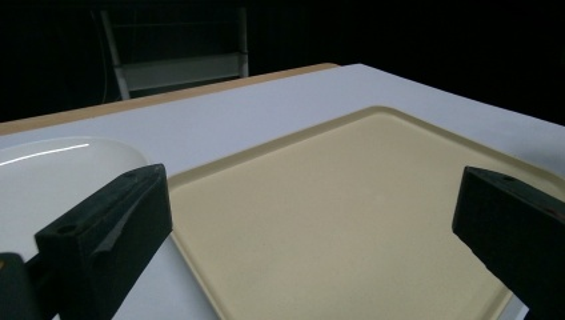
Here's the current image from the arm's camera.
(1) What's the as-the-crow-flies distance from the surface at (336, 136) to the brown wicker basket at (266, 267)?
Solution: not in the image
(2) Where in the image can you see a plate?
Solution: (60, 156)
